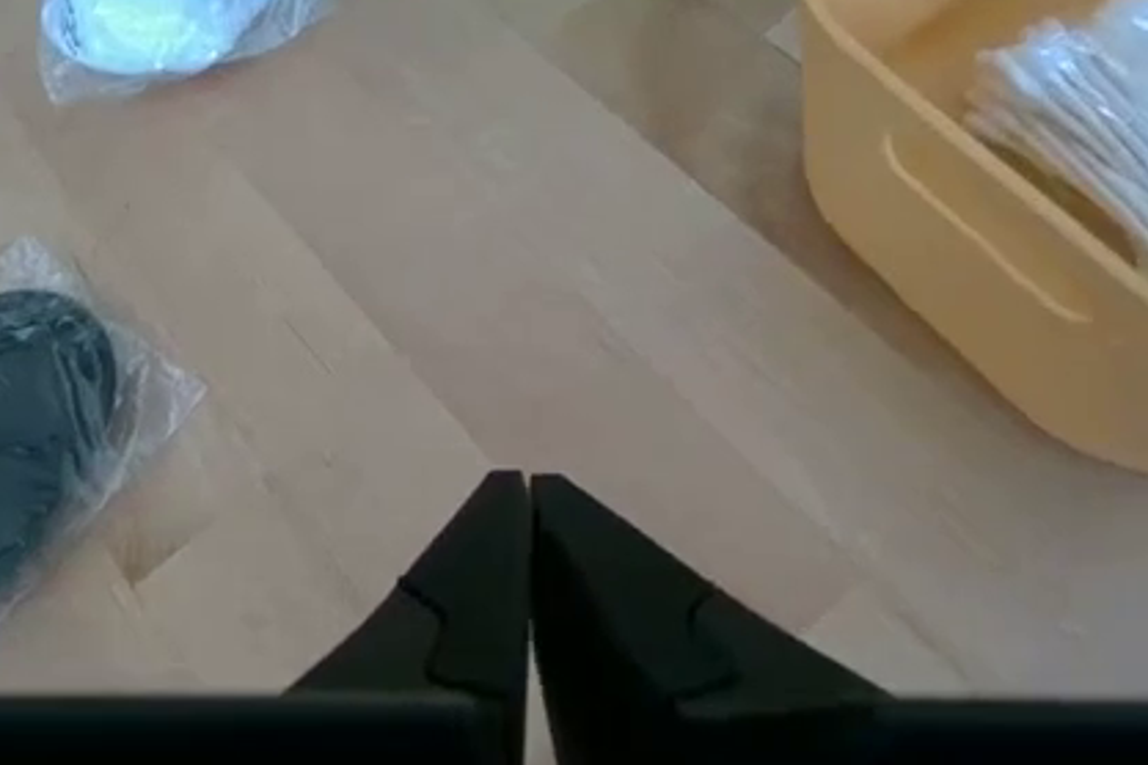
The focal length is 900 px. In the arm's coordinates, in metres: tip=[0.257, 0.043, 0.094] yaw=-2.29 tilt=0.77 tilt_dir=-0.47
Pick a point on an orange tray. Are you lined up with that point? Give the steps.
Orange tray: pixel (964, 229)
Where the gripper would land if lowered vertically: (605, 617)
Error right in the image ≈ 0.076 m
Error up in the image ≈ 0.062 m
Image right, in the arm's axes = (cos(yaw), sin(yaw)) = (cos(-2.29), sin(-2.29)) = (-0.659, -0.752)
Image up, in the arm's axes = (-sin(yaw), cos(yaw)) = (0.752, -0.659)
Move = error right × image right + error up × image up = 0.076 × (-0.659, -0.752) + 0.062 × (0.752, -0.659) = (-0.003, -0.098) m
New position = tip + move = (0.257, 0.043) + (-0.003, -0.098) = (0.254, -0.055) m
Distance to move = √((-0.003)² + (-0.098)²) = 0.098 m
Lined up (within 0.02 m)? 0.098 ≥ 0.02, so no
